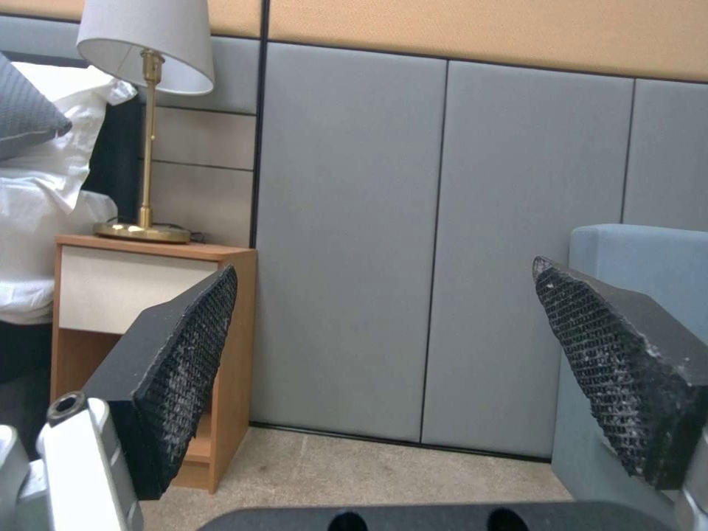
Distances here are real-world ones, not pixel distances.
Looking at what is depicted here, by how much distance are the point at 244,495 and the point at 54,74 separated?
3.246ft

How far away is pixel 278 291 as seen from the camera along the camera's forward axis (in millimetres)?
1108

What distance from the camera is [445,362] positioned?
3.647 feet

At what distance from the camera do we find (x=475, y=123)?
43.86 inches

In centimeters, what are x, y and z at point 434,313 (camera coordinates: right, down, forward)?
(24.4, 11.3, 111.1)

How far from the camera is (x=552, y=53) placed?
1156 millimetres

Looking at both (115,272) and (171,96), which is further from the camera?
(171,96)

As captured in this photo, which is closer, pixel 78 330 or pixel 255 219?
pixel 78 330

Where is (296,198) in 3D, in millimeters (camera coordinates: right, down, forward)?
(-182, -152, 1108)

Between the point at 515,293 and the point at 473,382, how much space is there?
0.244 meters

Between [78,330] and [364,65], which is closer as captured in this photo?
[78,330]

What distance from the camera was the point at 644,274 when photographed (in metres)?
0.926

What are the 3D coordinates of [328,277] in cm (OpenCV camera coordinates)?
(-8.2, 3.1, 110.9)

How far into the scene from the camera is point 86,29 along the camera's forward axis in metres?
0.877

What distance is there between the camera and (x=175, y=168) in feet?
3.592

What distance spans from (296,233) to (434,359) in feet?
1.699

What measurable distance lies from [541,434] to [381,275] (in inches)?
24.50

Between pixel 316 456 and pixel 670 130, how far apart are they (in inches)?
51.69

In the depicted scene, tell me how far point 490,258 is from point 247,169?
0.778 meters

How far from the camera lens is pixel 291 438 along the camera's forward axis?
1067 mm

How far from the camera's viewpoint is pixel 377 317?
1.111 metres
